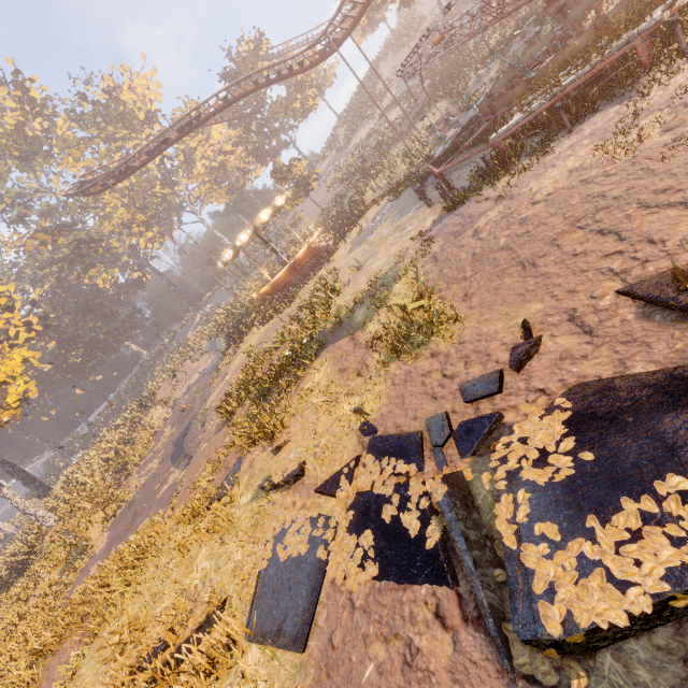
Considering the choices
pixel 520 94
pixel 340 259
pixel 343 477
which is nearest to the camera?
pixel 343 477

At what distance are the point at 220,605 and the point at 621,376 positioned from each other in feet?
21.1

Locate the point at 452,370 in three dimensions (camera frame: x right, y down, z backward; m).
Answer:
(1.78, 0.43, -5.65)

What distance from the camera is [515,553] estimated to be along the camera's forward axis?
2.88 meters

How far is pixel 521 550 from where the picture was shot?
9.37 feet

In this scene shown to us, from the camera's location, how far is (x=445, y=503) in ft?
12.1

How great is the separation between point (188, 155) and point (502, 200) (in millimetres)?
56755

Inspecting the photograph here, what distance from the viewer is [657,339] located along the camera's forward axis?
3.58 metres

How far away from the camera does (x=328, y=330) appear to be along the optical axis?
11.3 metres

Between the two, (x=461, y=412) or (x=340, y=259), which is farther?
(x=340, y=259)

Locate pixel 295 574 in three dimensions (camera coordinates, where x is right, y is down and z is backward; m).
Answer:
(-0.70, 3.32, -4.95)

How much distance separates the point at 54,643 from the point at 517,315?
13065 mm

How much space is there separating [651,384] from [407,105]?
1823 inches

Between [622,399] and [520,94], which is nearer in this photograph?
[622,399]

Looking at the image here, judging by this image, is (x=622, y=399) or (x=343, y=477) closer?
(x=622, y=399)

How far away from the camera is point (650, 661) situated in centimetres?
218

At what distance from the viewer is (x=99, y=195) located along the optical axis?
4878 centimetres

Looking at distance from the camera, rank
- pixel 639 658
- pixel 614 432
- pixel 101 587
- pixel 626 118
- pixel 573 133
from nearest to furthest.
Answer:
1. pixel 639 658
2. pixel 614 432
3. pixel 626 118
4. pixel 573 133
5. pixel 101 587

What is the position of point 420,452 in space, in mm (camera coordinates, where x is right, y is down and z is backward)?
(1069, 1503, -4785)

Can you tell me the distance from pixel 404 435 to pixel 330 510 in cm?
169

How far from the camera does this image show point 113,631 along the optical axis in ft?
19.5

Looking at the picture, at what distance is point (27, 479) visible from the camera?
105 ft

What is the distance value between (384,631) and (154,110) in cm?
6530
